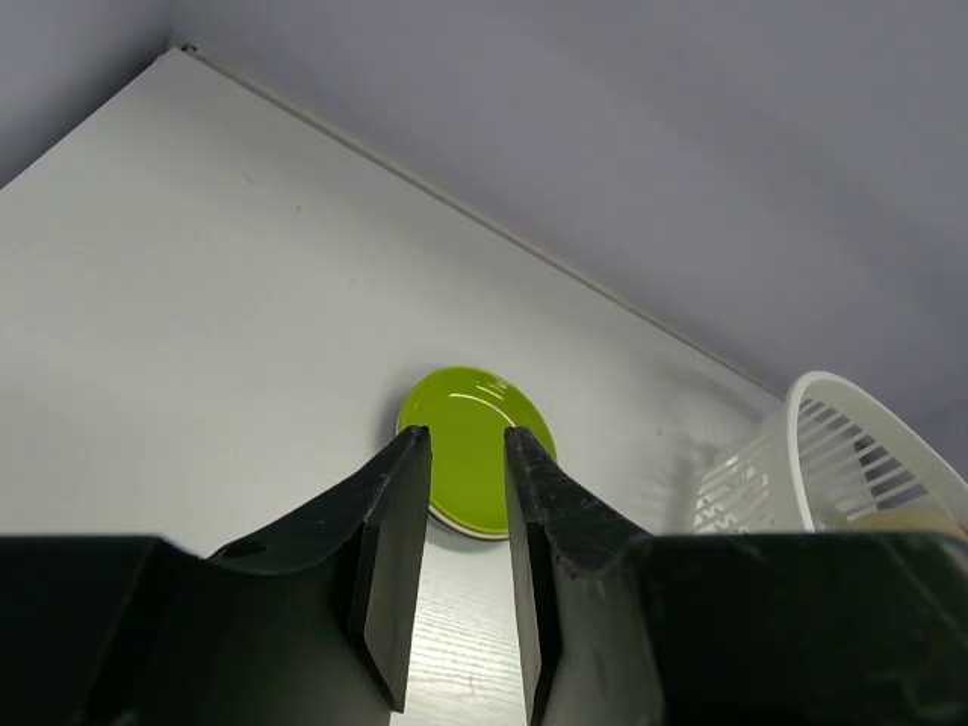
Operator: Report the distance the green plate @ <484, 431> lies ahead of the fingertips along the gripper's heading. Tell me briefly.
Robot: Around 20.8 cm forward.
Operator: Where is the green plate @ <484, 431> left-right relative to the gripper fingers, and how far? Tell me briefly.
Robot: Best guess: 0.4 cm to the right.
